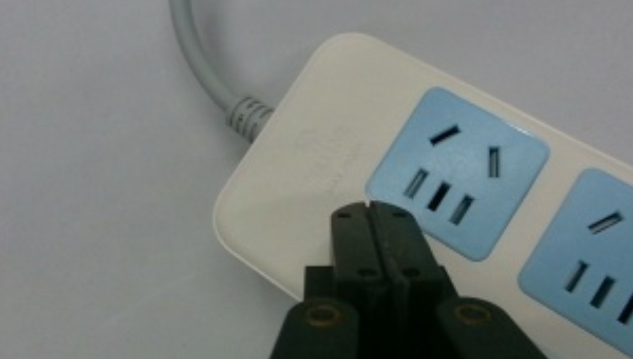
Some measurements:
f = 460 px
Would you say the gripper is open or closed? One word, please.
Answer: Closed
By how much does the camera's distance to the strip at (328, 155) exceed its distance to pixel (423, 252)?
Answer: 4.0 centimetres farther.
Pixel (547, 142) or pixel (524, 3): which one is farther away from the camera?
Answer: It would be pixel (524, 3).
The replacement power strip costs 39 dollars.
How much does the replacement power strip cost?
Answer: 39 dollars
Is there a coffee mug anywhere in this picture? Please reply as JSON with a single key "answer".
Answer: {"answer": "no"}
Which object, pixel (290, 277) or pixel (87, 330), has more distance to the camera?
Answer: Pixel (87, 330) is farther.
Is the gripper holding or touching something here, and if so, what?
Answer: The gripper doesn't appear to be holding anything.
